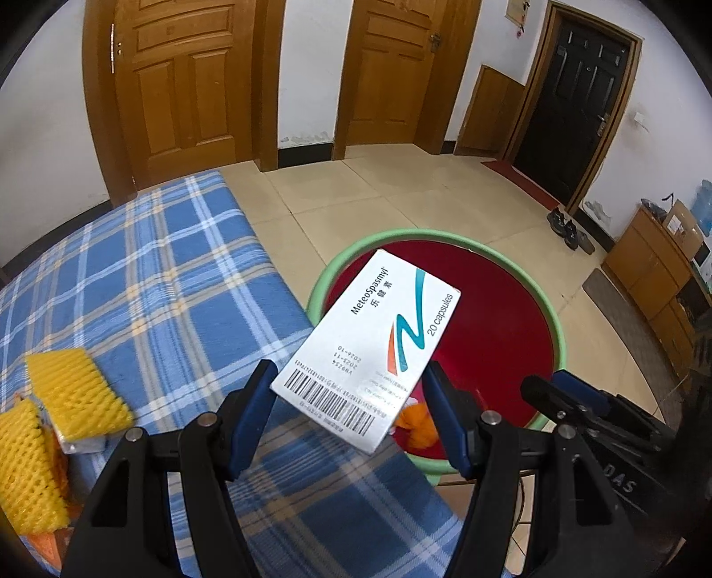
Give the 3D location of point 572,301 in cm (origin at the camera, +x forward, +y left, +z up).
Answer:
(108.4, -114.5, -3.9)

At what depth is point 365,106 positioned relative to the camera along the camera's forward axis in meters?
1.557

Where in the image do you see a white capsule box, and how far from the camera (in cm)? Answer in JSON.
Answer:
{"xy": [369, 347], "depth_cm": 10.6}

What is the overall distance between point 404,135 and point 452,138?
1.359 ft

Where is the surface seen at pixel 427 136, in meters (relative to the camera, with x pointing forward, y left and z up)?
(1.868, -0.599, 1.258)

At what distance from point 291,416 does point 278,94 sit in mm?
1467

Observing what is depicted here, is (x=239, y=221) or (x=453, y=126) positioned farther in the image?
(x=453, y=126)

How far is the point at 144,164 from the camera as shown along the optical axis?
1094mm

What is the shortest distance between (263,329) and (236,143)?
1629 mm

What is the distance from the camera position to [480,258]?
0.284 meters

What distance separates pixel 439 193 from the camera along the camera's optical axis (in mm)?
1493

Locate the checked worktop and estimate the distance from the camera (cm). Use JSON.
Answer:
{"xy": [147, 276], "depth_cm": 18.2}

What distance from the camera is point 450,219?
1327mm

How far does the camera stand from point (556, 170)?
184.4cm

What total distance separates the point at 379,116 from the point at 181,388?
2061 mm

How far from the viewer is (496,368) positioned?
307 mm

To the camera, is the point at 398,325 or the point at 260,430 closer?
the point at 260,430

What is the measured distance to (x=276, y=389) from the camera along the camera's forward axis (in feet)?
0.311

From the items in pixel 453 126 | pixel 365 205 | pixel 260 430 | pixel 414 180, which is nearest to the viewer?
pixel 260 430
